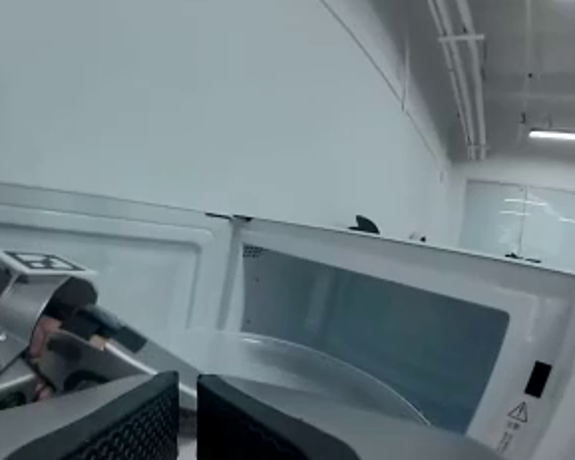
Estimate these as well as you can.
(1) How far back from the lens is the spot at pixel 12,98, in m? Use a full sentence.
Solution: Looking through the camera, the spot at pixel 12,98 is about 0.412 m away.
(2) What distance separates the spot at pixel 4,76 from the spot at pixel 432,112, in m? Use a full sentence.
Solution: As the crow flies, the spot at pixel 4,76 to the spot at pixel 432,112 is 3.909 m.
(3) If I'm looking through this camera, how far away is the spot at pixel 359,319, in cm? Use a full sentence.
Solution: The spot at pixel 359,319 appears at a camera distance of 54.8 cm.
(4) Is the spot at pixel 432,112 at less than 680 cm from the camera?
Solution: Yes.
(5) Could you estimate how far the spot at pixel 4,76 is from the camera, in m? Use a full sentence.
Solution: From where the picture was taken, the spot at pixel 4,76 is about 0.389 m away.
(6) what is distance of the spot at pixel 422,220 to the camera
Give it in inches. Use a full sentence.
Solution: Looking through the camera, the spot at pixel 422,220 is about 140.8 in away.
